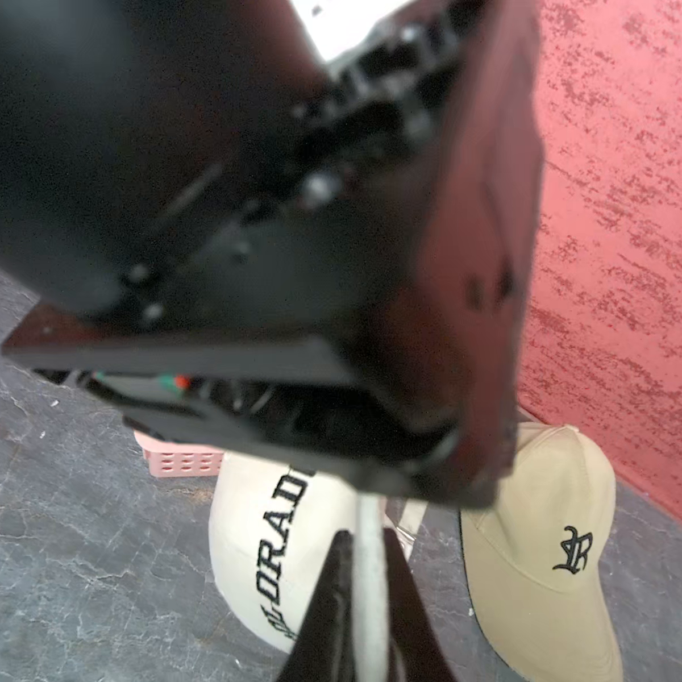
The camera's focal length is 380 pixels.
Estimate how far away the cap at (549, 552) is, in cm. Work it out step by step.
Real size ≈ 13.7 cm
Opposite edges: (464, 556), (601, 551)
Size in the image = sqrt((601 - 464)^2 + (556 - 551)^2) = 137 px
Depth = focal length * real size / size in the image = 380 * 13.7 / 137 = 38.0 cm
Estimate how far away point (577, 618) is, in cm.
37.1
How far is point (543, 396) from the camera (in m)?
0.58
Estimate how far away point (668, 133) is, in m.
0.37
